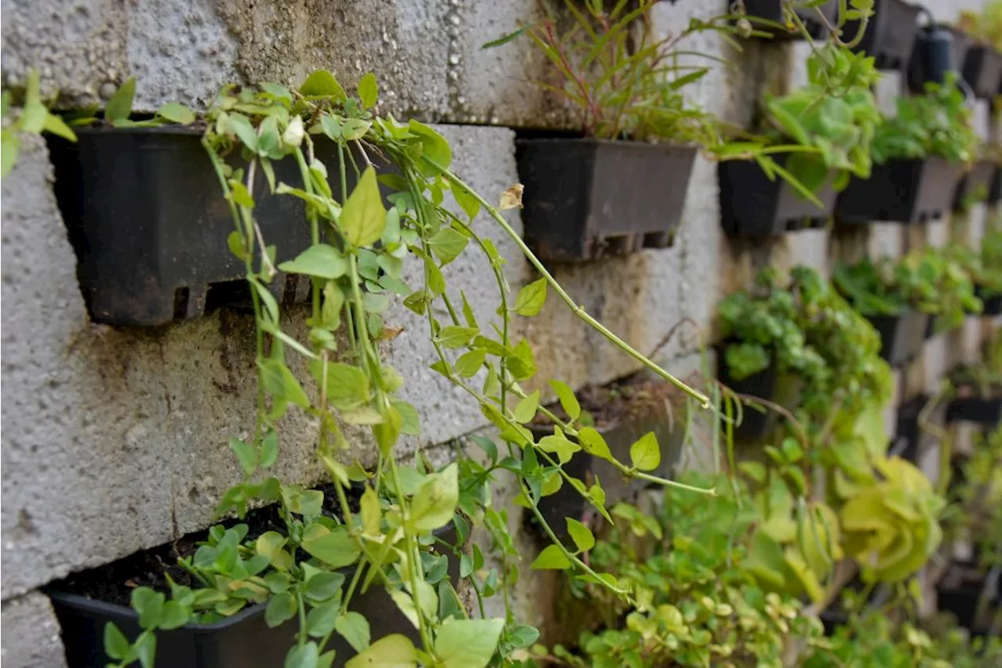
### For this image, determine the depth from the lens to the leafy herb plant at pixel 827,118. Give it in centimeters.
Maybe 194.9cm.

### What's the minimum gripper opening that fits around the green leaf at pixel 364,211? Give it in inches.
Probably around 1.1in.

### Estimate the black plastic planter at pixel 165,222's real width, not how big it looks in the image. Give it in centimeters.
I'd say 15.9cm.

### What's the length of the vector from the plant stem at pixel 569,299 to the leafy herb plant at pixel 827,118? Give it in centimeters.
Just about 88.1cm.

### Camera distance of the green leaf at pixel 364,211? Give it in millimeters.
Maybe 1046mm.

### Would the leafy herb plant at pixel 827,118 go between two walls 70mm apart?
Nope

